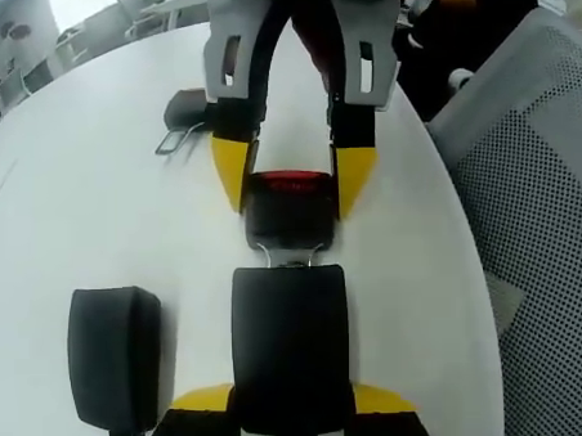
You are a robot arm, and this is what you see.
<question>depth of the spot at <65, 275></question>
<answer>5.8 in.</answer>
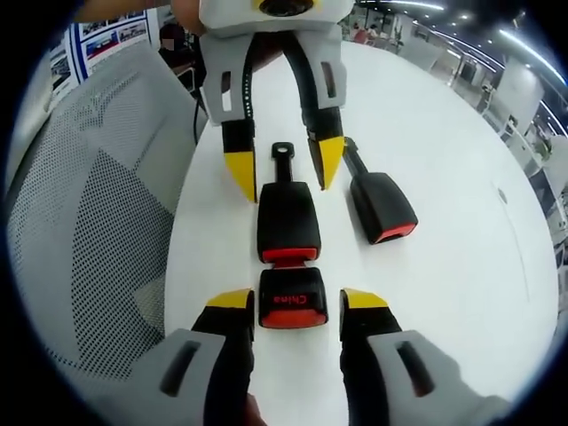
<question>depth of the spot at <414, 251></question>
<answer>6.8 in.</answer>
